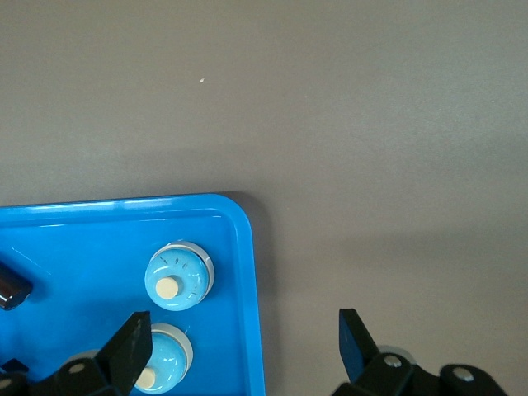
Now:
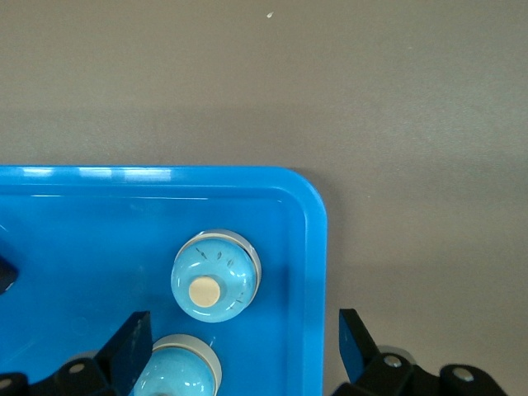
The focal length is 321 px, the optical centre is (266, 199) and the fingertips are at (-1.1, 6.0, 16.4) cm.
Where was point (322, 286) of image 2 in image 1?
[253, 277]
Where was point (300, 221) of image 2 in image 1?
[233, 231]
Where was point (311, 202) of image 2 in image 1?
[238, 217]
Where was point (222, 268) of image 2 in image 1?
[179, 270]
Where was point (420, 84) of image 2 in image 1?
[316, 123]
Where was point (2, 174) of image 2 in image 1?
[15, 213]
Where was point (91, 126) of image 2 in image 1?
[79, 171]
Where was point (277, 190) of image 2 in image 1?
[213, 210]
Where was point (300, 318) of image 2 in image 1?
[241, 300]
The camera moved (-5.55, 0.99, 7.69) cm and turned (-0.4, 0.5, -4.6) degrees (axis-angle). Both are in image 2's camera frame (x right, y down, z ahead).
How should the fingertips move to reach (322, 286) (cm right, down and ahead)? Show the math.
In image 1: (253, 277)
Lens distortion: small
With the camera's turn undone = (253, 277) rotated by (0.4, -0.5, 4.6) degrees = (244, 273)
Shift in x = 244 - 322 = -78 px
Pixels from centre = 244 - 266 = -22 px
Depth = (focal length * move right - pixels from centre * move ahead) / shift = (321 * (-5.55) - (-22) * 7.69) / (-78) = (-1781.55 - (-169.18)) / (-78) = -1612.37 / (-78) = 20.7 cm
Right of the camera = (x - centre x) * depth / focal length = (322 - 266) * 20.7 / 321 = 3.6 cm
Down from the camera = (y - centre y) * depth / focal length = (286 - 199) * 20.7 / 321 = 5.6 cm
From the fingertips = (right, down, depth) - fingertips = (3.6, 5.6, 20.7) - (-1.1, 6.0, 16.4) = (4.7, -0.4, 4.3) cm
Would the fingertips close on that exact spot? no
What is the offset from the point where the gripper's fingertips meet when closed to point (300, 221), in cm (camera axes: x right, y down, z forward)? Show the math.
In image 1: (233, 231)
Lens distortion: small
With the camera's turn undone = (233, 231) rotated by (0.4, -0.5, 4.6) degrees = (228, 226)
Shift in x = 228 - 300 = -72 px
Pixels from centre = 228 - 266 = -38 px
Depth = (focal length * move right - pixels from centre * move ahead) / shift = (321 * (-5.55) - (-38) * 7.69) / (-72) = (-1781.55 - (-292.22)) / (-72) = -1489.33 / (-72) = 20.7 cm
Right of the camera = (x - centre x) * depth / focal length = (300 - 266) * 20.7 / 321 = 2.2 cm
Down from the camera = (y - centre y) * depth / focal length = (221 - 199) * 20.7 / 321 = 1.4 cm
From the fingertips = (right, down, depth) - fingertips = (2.2, 1.4, 20.7) - (-1.1, 6.0, 16.4) = (3.3, -4.6, 4.3) cm
Would the fingertips close on that exact spot? no
